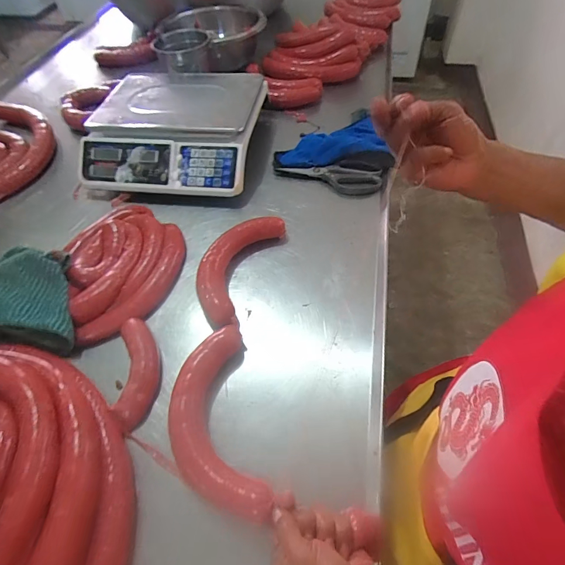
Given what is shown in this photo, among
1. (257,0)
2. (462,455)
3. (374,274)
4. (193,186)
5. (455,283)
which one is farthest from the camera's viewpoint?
(455,283)

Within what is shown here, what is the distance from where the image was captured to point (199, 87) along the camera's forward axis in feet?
2.514

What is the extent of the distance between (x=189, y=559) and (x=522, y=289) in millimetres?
1627

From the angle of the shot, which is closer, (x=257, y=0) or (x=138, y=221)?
(x=138, y=221)

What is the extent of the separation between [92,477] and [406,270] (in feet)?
4.604

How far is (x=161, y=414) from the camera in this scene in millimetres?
451

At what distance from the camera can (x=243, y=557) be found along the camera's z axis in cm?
37.5

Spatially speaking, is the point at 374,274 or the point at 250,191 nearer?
the point at 374,274

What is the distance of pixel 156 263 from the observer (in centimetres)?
57.8

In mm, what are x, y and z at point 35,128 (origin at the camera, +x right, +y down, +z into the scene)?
(-561, -348, 813)

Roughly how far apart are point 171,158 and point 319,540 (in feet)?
2.078

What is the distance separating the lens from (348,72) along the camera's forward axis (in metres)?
0.939

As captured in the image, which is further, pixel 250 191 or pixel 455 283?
pixel 455 283

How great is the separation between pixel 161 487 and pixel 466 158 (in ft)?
1.609

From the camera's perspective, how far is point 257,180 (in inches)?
37.43

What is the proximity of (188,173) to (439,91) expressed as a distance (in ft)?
7.717

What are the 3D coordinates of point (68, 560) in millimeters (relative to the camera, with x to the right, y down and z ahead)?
(-198, 257, 332)

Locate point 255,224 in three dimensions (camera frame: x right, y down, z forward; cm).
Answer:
(-4.5, -9.7, 60.0)

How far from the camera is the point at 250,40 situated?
0.956 m

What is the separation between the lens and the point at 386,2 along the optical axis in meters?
1.191

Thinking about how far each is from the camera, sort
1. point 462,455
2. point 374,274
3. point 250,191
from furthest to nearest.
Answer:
point 250,191, point 374,274, point 462,455

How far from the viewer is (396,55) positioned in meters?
2.334

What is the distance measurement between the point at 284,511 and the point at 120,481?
18.6 cm
